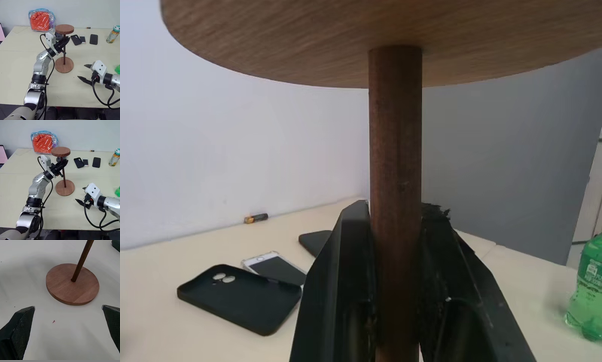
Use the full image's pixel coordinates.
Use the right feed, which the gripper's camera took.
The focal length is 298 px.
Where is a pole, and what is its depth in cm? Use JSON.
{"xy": [396, 136], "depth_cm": 6.9}
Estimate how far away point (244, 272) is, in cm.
42.4
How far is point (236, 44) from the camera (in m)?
0.074
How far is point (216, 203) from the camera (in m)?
0.621
